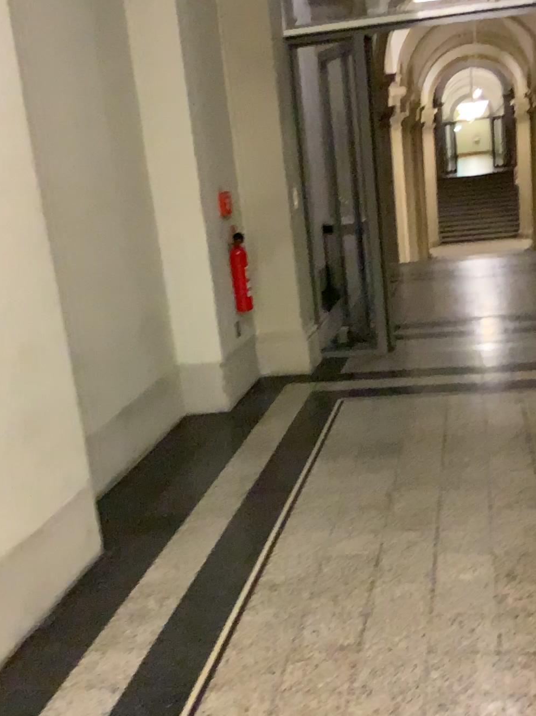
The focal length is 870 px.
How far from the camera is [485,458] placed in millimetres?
3914

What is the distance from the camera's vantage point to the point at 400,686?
231 centimetres

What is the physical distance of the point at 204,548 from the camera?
331 cm

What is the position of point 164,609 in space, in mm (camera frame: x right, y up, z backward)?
(-344, -833, -2875)

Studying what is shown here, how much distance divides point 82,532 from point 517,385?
2707 mm

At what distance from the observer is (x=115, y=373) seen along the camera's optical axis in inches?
174

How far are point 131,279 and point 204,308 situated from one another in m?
0.50

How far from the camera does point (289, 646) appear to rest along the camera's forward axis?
258cm

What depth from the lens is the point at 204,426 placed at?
4.97 meters

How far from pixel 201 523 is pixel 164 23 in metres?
2.81

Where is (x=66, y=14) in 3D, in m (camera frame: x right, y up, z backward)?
(-0.91, 1.56, -4.00)

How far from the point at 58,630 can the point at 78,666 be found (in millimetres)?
267

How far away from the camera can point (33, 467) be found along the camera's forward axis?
297 centimetres

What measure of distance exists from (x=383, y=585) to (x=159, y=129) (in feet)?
9.77

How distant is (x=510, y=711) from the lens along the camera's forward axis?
2.15 metres

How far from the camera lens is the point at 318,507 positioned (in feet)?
11.8

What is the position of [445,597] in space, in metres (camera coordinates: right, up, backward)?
(0.57, -0.77, -2.75)
